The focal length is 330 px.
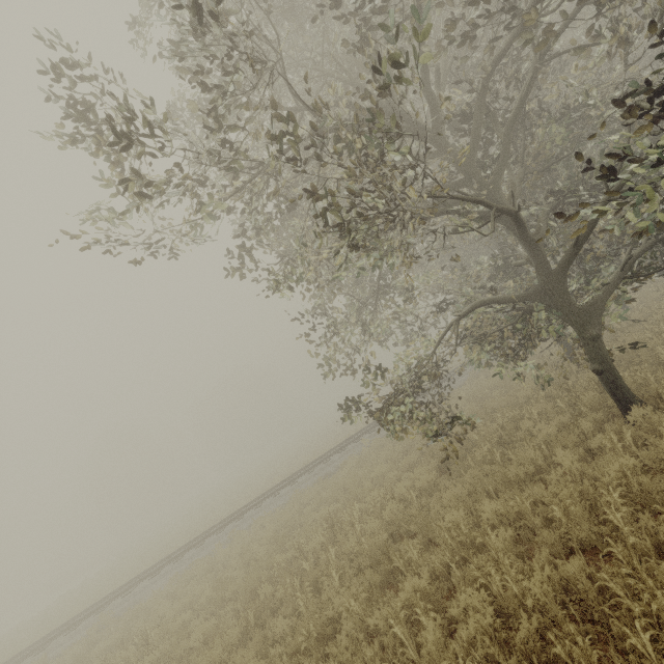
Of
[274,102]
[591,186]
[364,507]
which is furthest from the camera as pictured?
[364,507]

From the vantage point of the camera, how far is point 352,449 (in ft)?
62.0

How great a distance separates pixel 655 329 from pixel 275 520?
15265 mm

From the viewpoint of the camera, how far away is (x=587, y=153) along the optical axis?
380 inches

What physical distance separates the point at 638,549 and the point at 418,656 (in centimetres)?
331

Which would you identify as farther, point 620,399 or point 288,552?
point 288,552

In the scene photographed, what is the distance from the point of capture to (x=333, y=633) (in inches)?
242

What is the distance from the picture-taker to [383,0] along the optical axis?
5.61m

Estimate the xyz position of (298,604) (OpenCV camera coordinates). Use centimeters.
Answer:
(-74, 597, 728)

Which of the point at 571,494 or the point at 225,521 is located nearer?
the point at 571,494

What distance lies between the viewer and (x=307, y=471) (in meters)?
19.0

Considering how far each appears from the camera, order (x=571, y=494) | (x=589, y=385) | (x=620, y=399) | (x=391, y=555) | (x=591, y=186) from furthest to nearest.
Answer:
(x=589, y=385)
(x=591, y=186)
(x=620, y=399)
(x=391, y=555)
(x=571, y=494)

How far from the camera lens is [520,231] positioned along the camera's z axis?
695 cm

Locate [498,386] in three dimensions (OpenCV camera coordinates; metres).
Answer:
(7.81, 2.55, 15.56)

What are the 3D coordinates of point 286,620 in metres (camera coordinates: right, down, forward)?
(-0.87, 5.58, 6.41)

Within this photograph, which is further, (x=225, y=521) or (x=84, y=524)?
(x=84, y=524)

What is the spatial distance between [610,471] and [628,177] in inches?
169

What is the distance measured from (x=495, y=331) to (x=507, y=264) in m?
3.74

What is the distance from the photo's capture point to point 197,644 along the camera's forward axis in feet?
25.6
